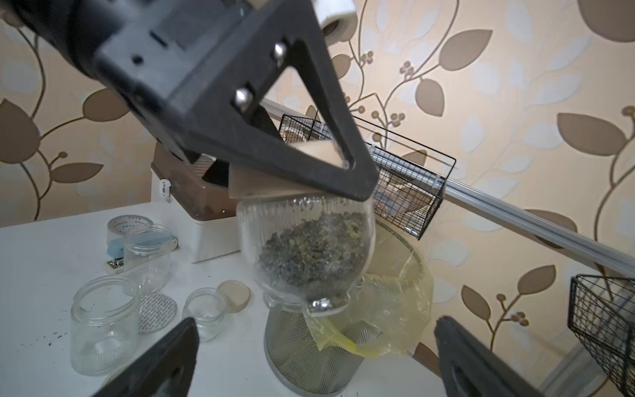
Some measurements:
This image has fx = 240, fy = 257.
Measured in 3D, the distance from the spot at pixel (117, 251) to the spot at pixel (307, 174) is 63.7 cm.
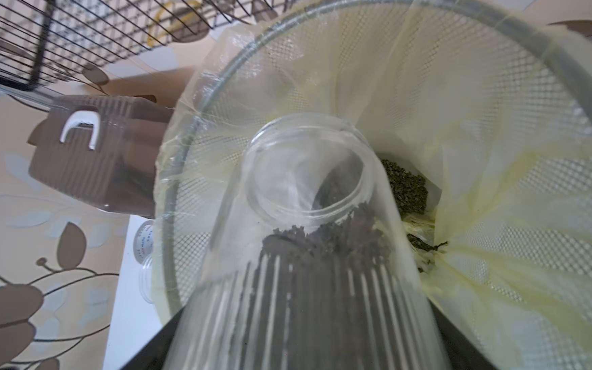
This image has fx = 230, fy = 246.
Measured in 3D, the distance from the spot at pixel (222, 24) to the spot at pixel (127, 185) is 28.2 cm.
